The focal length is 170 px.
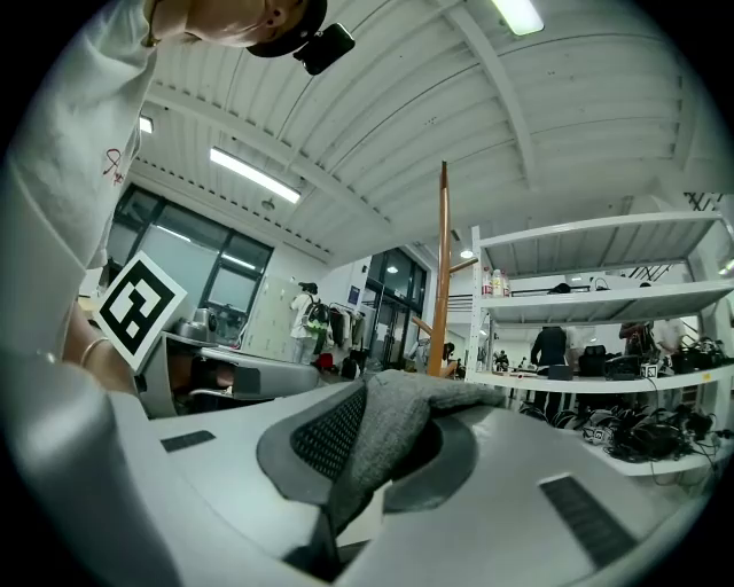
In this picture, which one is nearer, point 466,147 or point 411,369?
point 466,147

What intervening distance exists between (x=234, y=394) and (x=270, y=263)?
137.91 inches

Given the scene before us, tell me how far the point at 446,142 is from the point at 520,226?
298.7 centimetres

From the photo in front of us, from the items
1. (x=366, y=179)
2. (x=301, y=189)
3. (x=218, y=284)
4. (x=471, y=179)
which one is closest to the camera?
(x=471, y=179)

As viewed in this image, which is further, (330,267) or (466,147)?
(330,267)

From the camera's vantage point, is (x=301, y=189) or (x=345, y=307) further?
(x=345, y=307)

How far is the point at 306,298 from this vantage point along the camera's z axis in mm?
2464

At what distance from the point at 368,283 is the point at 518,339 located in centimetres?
576.4

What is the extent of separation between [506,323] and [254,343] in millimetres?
3239

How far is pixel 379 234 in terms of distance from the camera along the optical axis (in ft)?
8.630

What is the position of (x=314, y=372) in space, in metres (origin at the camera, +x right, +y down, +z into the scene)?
(-0.050, 0.068, 0.146)

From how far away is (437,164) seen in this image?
1.440m

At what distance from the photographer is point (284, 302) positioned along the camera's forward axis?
276.9cm

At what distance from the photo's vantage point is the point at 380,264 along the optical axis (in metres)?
5.076

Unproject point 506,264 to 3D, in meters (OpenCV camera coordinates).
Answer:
(1.060, -0.252, 1.142)

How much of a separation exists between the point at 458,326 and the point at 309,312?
6.108 meters

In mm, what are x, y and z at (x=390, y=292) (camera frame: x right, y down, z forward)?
(616, -108, 5251)

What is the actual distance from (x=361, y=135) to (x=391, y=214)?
1140 millimetres

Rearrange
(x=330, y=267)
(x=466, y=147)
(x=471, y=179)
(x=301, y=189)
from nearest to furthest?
(x=466, y=147), (x=471, y=179), (x=301, y=189), (x=330, y=267)

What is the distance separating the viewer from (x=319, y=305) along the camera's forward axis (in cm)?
239.8

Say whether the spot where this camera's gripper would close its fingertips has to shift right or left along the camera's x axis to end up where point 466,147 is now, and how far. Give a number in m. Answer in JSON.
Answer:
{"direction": "right", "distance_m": 0.885}

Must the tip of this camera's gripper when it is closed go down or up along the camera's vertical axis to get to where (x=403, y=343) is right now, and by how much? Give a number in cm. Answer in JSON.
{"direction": "down", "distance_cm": 150.9}

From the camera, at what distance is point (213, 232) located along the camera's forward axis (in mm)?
2527

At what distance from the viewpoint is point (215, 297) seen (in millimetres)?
2530

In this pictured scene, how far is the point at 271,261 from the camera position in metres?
3.030

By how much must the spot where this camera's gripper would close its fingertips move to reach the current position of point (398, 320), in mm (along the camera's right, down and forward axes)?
(921, 724, 5439)

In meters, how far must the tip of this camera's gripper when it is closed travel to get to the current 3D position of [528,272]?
1.701
